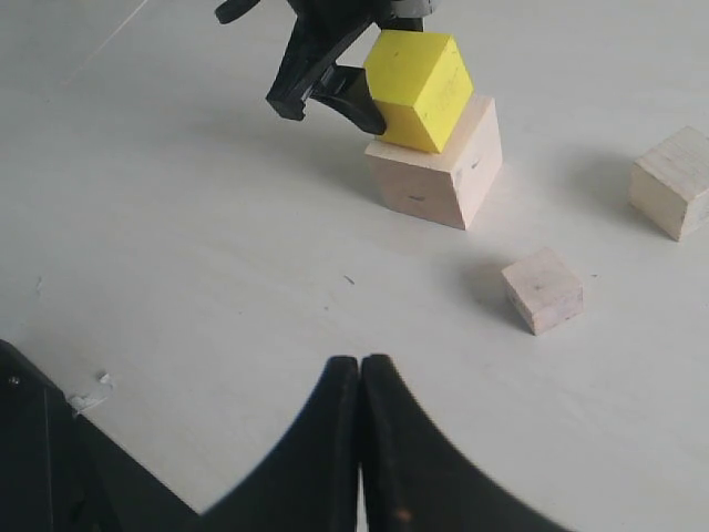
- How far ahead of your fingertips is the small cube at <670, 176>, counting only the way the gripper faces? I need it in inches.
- 10.6in
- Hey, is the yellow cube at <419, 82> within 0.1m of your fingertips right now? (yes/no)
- No
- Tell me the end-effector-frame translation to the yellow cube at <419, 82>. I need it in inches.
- Right: 1.9in / up: 1.8in / forward: 11.7in
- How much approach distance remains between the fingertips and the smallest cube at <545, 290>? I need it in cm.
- 24.1cm
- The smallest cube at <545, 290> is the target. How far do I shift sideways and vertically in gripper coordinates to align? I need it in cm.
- Right: 13.4cm / down: 8.8cm
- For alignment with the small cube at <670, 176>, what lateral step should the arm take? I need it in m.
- Right: 0.221m
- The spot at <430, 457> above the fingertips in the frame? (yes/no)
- No
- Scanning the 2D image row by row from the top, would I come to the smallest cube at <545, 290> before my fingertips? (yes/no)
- Yes
